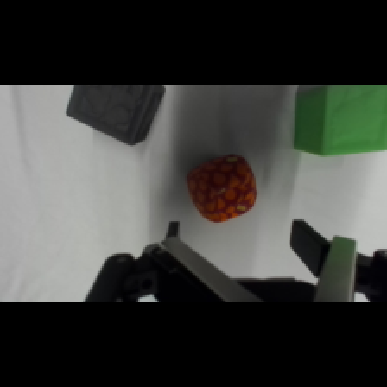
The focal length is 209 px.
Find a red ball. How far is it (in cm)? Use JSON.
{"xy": [223, 189], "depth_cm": 18.8}
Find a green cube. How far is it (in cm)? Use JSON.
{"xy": [340, 116], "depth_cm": 17.0}
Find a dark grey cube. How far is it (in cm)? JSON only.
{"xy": [116, 107], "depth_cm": 16.2}
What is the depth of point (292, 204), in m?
0.24
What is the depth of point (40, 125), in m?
0.21
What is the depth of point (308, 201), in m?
0.24
